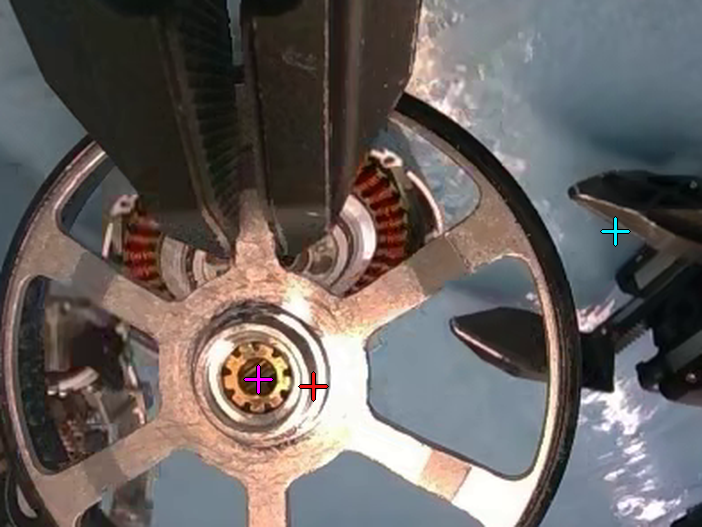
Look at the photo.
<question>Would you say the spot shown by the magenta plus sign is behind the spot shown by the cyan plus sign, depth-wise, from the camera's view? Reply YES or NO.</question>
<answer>NO</answer>
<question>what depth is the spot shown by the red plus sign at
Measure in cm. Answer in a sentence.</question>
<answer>Along the camera's viewing axis, the spot shown by the red plus sign is 9.7 centimetres out.</answer>
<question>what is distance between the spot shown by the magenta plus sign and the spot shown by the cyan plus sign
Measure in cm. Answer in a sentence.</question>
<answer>The spot shown by the cyan plus sign lies at a distance from the spot shown by the magenta plus sign of about 20.8 centimetres.</answer>
